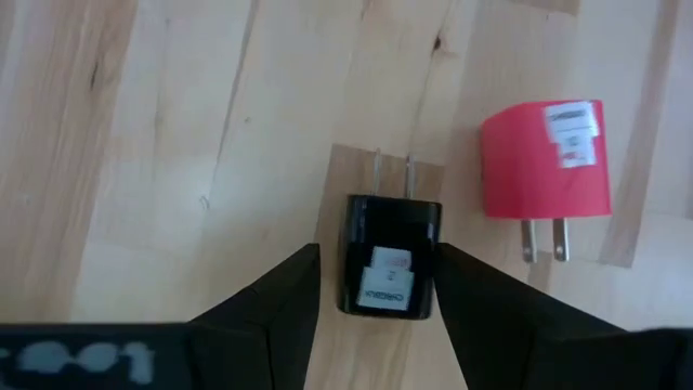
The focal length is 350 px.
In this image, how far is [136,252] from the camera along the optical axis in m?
0.14

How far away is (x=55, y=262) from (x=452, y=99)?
6.73 inches

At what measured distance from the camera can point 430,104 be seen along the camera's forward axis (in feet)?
0.47

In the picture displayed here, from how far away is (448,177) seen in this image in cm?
14.5

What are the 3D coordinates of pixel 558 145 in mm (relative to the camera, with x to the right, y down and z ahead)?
(68, -17, 113)

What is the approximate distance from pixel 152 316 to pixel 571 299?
0.564ft

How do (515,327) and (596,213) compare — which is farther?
(596,213)

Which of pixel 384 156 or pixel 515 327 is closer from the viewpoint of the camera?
pixel 515 327

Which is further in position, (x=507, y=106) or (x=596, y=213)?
(x=507, y=106)

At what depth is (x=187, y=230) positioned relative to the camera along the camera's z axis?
0.14m

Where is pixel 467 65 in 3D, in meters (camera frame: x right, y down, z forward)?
(0.049, -0.055, 0.146)

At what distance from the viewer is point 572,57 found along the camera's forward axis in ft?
0.49

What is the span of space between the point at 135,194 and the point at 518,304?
0.14 m

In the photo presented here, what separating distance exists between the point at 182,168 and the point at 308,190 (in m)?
0.05

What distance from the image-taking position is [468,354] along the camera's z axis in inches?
3.29

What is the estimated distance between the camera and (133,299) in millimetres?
137

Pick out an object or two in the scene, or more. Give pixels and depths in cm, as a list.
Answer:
- black charger (393, 255): 11.3 cm

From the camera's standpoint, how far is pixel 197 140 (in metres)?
0.14
